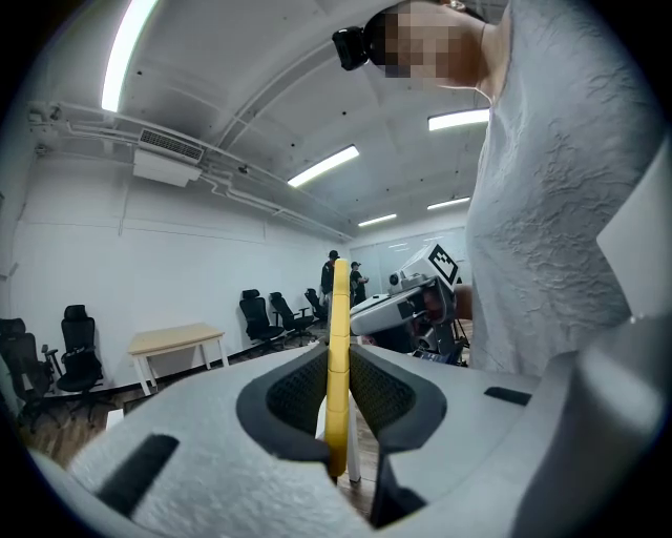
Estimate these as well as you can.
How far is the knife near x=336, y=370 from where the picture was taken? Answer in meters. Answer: 0.09
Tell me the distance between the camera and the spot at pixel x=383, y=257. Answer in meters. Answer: 5.74
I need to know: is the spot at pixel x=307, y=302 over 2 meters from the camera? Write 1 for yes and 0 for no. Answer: 1
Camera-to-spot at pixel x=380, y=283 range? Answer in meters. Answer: 5.76
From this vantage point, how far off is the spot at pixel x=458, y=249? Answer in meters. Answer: 4.54
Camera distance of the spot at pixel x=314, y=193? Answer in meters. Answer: 4.12
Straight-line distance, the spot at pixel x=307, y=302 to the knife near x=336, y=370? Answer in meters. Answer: 4.18
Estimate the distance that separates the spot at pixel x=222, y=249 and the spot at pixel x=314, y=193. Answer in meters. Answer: 2.82
